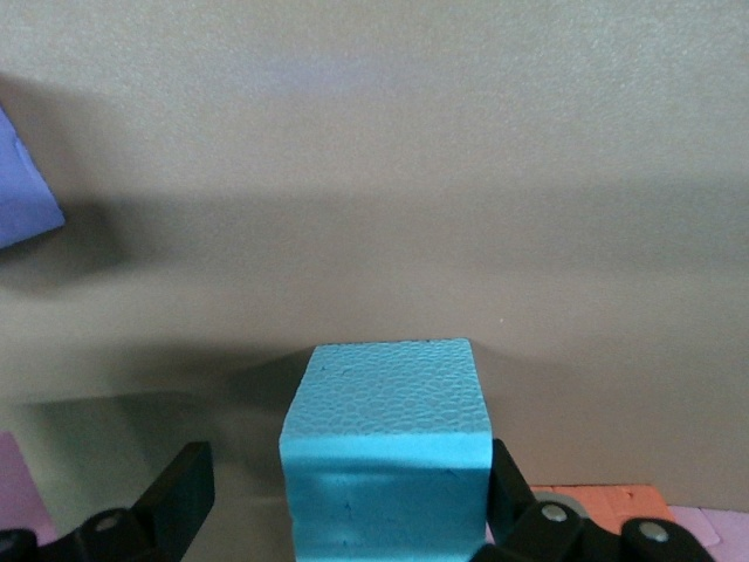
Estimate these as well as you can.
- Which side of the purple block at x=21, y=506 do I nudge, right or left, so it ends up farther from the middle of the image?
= right
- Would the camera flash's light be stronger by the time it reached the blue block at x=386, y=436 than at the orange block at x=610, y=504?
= yes
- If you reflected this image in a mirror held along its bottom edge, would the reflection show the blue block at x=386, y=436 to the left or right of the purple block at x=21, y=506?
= right
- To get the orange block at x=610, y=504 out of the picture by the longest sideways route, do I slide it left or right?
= left
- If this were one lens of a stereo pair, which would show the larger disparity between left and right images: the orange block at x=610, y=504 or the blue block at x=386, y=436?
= the blue block
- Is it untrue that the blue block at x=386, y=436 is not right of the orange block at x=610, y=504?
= no
